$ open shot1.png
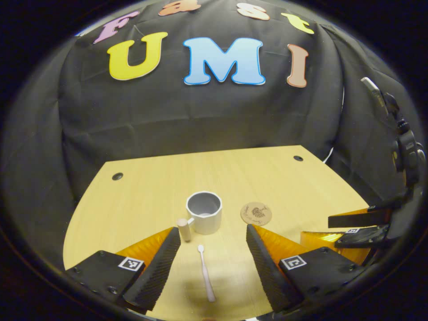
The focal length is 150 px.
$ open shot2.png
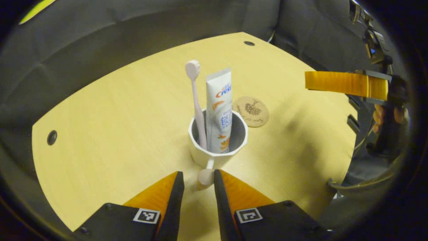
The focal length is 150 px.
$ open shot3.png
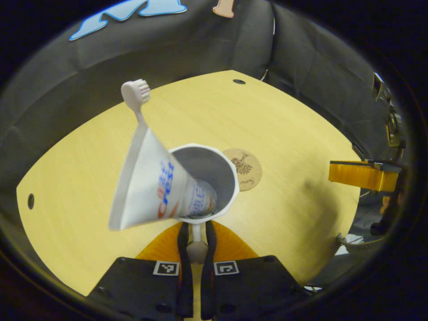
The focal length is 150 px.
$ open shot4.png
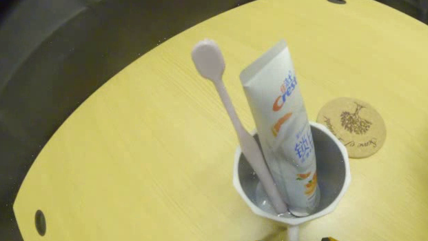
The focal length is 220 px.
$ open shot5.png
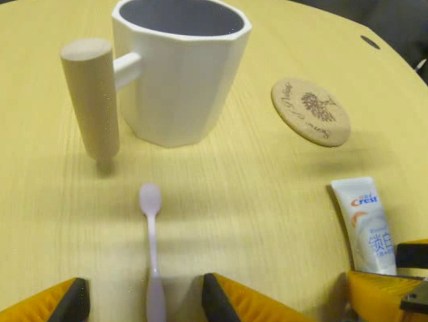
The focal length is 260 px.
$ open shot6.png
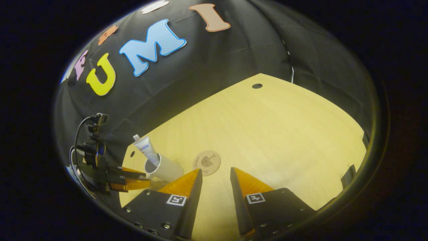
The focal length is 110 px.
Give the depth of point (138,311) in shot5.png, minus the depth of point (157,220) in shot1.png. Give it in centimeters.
-23.5 centimetres

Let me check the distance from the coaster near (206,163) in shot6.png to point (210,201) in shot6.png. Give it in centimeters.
12.9 centimetres

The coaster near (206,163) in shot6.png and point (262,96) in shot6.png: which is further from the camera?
point (262,96) in shot6.png

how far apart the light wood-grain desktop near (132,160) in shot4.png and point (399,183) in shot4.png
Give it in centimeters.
37.5 centimetres

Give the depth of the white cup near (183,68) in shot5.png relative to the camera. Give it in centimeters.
13.6 centimetres

